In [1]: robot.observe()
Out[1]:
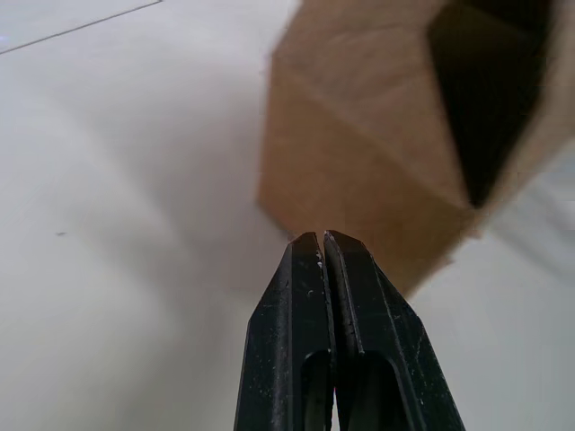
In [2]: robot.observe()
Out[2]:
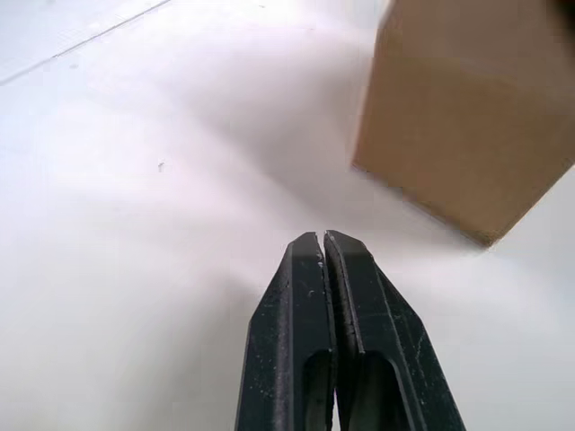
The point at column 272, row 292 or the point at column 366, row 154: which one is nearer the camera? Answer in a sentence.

Measured from the camera, the closer of the point at column 272, row 292 and the point at column 366, row 154 is the point at column 272, row 292.

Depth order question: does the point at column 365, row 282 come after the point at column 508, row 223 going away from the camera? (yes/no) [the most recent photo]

No

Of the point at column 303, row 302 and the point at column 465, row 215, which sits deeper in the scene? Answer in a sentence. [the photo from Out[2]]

Of the point at column 303, row 302 and the point at column 465, row 215, the one farther from the camera is the point at column 465, row 215.

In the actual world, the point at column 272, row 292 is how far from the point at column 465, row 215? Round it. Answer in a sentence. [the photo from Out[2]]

The Euclidean distance from the point at column 272, row 292 to the point at column 465, row 215 measures 8 cm.

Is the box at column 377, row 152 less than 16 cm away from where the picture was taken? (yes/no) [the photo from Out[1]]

Yes

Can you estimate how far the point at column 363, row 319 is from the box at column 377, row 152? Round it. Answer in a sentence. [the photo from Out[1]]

The Euclidean distance from the box at column 377, row 152 to the point at column 363, row 319 measures 4 cm.

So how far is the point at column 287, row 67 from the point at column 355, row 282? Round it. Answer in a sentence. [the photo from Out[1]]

The Euclidean distance from the point at column 287, row 67 to the point at column 355, row 282 measures 5 cm.

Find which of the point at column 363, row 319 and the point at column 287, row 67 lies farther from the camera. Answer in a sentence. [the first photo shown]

As for the point at column 363, row 319 and the point at column 287, row 67, the farther away is the point at column 287, row 67.

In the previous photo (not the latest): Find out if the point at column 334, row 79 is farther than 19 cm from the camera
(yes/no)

No

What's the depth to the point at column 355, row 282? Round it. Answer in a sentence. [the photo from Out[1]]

The z-distance from the camera to the point at column 355, row 282 is 7 cm.

